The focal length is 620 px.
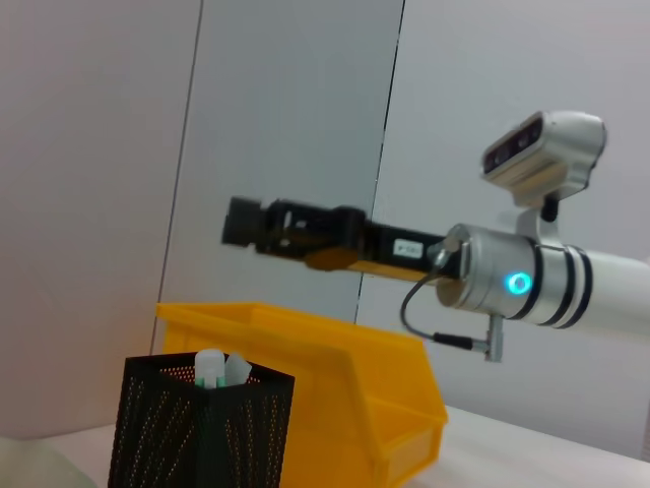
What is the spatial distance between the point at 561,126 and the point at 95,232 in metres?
0.370

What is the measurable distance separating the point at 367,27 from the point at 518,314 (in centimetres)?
56.2

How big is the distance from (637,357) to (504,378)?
16.7cm

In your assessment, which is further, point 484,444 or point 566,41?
point 566,41

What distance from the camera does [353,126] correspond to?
2.814 feet

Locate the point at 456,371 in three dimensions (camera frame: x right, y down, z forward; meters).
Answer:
(0.197, 0.178, 0.885)

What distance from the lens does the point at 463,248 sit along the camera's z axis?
39.4cm

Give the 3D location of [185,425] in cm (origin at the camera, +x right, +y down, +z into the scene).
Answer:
(-6.9, 9.3, 32.4)

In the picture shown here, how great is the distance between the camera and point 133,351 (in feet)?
1.896

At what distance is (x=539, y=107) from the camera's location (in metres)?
0.850

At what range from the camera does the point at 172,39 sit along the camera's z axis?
0.566 m

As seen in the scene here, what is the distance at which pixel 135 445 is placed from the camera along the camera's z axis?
0.344 metres

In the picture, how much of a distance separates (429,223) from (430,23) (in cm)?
29.3

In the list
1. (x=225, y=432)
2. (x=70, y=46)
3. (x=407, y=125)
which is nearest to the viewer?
(x=225, y=432)

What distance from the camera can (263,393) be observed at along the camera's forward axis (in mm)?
349

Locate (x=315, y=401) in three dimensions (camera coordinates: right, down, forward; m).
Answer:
(-0.002, 0.110, 0.440)

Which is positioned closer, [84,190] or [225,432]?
[225,432]

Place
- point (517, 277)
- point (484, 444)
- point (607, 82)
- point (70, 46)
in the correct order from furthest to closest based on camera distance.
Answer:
point (607, 82) → point (484, 444) → point (70, 46) → point (517, 277)

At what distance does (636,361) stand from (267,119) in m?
0.553

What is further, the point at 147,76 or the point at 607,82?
the point at 607,82

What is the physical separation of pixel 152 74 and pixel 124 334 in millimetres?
235

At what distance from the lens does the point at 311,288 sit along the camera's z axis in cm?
82.3

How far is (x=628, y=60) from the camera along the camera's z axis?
0.807m
